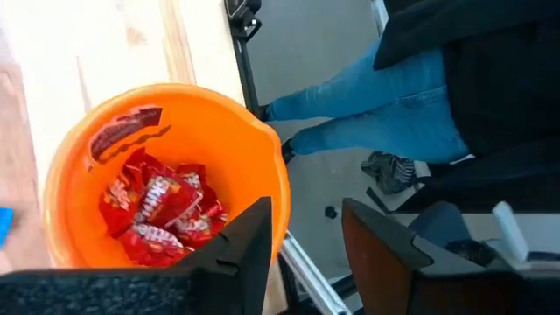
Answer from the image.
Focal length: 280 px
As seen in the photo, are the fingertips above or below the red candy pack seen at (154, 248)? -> above
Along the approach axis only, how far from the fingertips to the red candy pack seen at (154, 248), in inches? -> roughly 4.6 in
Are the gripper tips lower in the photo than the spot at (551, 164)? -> yes
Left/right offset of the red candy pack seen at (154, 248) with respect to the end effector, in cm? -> left by 12.8 cm
